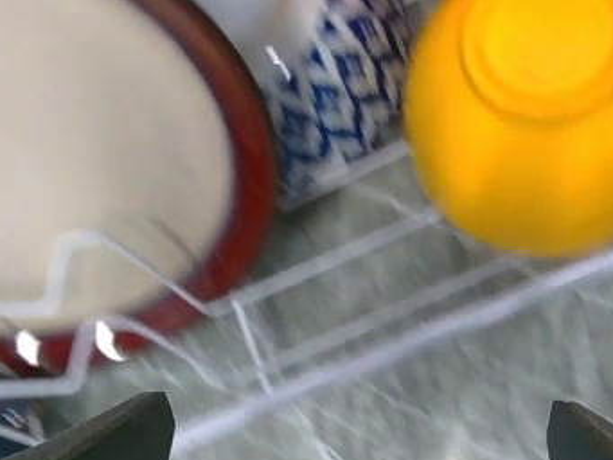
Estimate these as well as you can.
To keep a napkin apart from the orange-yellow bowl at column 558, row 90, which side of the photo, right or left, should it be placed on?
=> left
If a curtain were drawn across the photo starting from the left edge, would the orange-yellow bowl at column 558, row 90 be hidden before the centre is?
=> no
